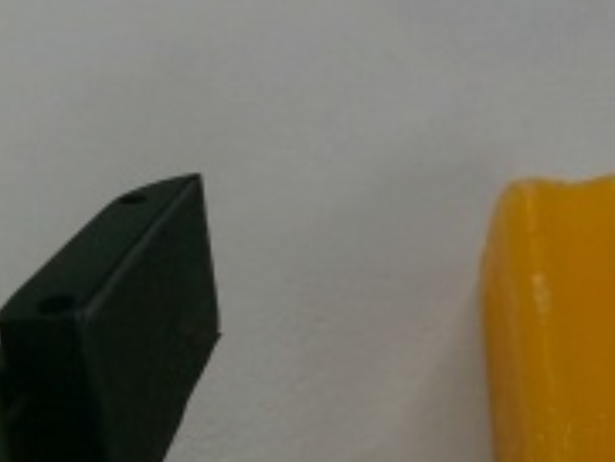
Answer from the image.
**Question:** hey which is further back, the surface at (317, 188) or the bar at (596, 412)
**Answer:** The surface at (317, 188).

